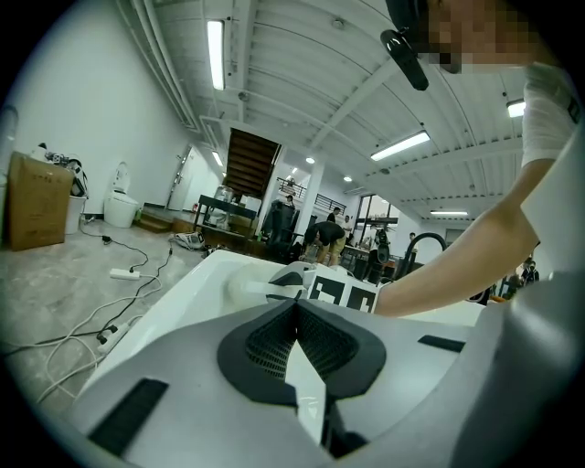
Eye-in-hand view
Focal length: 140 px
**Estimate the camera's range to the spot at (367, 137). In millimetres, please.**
2162 millimetres

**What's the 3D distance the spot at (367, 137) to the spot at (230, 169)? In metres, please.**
3.637 metres

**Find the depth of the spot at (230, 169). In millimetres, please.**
3715 millimetres

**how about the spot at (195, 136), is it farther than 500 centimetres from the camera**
no

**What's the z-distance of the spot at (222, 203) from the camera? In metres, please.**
2.023 metres

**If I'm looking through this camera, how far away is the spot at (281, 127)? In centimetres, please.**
260.4 centimetres

